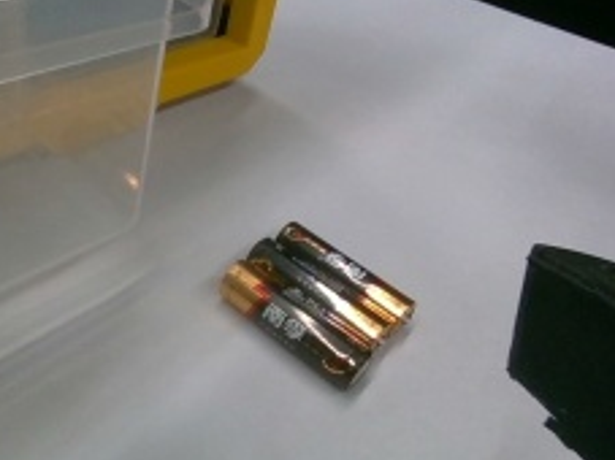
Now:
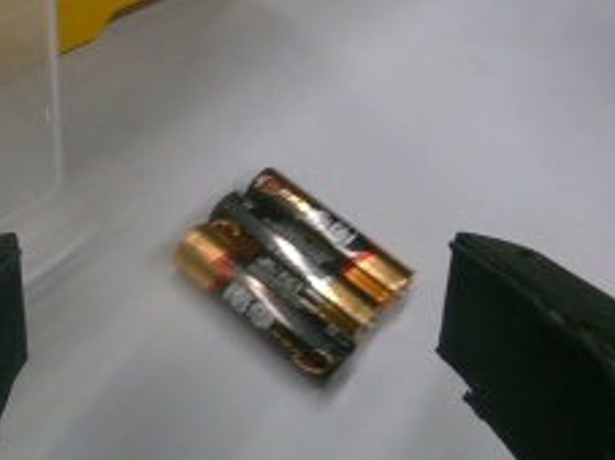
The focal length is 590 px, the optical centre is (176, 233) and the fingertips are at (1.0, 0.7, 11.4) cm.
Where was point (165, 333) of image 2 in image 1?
[212, 344]
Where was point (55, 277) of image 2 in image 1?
[121, 300]
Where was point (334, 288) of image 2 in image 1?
[352, 310]
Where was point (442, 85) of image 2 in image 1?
[429, 169]
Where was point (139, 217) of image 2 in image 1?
[187, 259]
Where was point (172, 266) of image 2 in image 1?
[217, 295]
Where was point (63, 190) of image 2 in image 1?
[128, 233]
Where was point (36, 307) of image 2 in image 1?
[105, 323]
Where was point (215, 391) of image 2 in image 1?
[256, 389]
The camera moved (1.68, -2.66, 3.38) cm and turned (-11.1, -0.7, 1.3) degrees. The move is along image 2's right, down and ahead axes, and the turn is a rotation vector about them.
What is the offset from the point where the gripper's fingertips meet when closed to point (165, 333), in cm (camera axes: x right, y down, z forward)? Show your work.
In image 1: (212, 344)
Lens distortion: small
With the camera's turn undone = (212, 344) rotated by (11.1, 0.7, -1.3) degrees = (220, 228)
Shift in y = 228 - 333 = -105 px
Pixels from centre = 228 - 233 = -5 px
Depth = (focal length * move down - pixels from centre * move ahead) / shift = (590 * (-2.66) - (-5) * 3.38) / (-105) = (-1569.4 - (-16.9)) / (-105) = -1552.5 / (-105) = 14.8 cm
Right of the camera = (x - centre x) * depth / focal length = (165 - 176) * 14.8 / 590 = -0.3 cm
Down from the camera = (y - centre y) * depth / focal length = (333 - 233) * 14.8 / 590 = 2.5 cm
From the fingertips = (right, down, depth) - fingertips = (-0.3, 2.5, 14.8) - (1.0, 0.7, 11.4) = (-1.3, 1.8, 3.4) cm
Between the fingers? no
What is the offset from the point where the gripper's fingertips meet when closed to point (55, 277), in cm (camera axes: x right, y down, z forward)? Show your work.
In image 1: (121, 300)
Lens distortion: small
With the camera's turn undone = (121, 300) rotated by (11.1, 0.7, -1.3) degrees = (129, 186)
Shift in y = 186 - 277 = -91 px
Pixels from centre = 186 - 233 = -47 px
Depth = (focal length * move down - pixels from centre * move ahead) / shift = (590 * (-2.66) - (-47) * 3.38) / (-91) = (-1569.4 - (-158.86)) / (-91) = -1410.54 / (-91) = 15.5 cm
Right of the camera = (x - centre x) * depth / focal length = (55 - 176) * 15.5 / 590 = -3.2 cm
Down from the camera = (y - centre y) * depth / focal length = (277 - 233) * 15.5 / 590 = 1.2 cm
From the fingertips = (right, down, depth) - fingertips = (-3.2, 1.2, 15.5) - (1.0, 0.7, 11.4) = (-4.2, 0.5, 4.1) cm
Between the fingers? no
